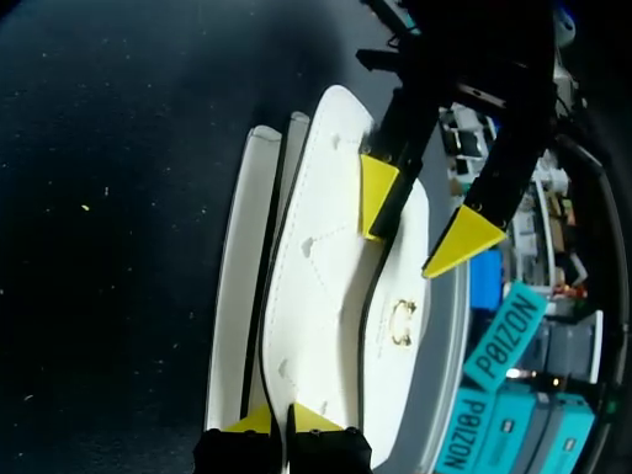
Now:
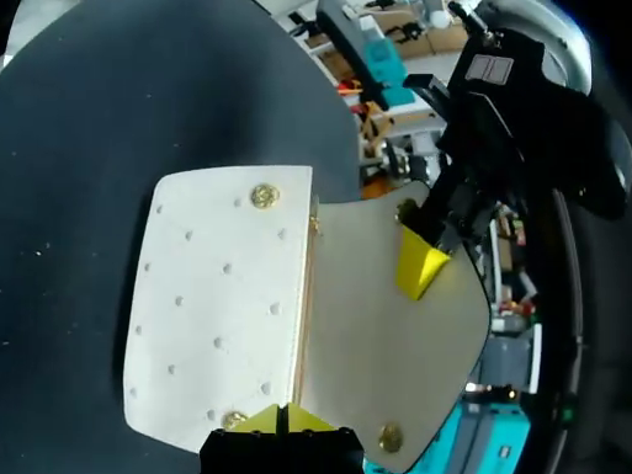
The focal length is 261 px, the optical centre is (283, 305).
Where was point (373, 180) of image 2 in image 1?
hidden
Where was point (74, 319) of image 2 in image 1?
[170, 335]
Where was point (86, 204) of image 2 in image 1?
[184, 126]
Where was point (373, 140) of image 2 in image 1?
hidden
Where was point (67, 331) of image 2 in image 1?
[156, 360]
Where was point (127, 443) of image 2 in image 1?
out of view
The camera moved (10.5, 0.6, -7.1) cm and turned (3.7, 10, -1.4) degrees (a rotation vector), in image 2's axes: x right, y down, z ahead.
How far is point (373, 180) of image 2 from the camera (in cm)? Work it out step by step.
Match in image 1: hidden, so can't triangulate
Estimated depth ≈ 211.0 cm
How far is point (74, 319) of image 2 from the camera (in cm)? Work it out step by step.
Match in image 1: (170, 335)
Lens distortion: too large to triangulate
Estimated depth ≈ 16.2 cm
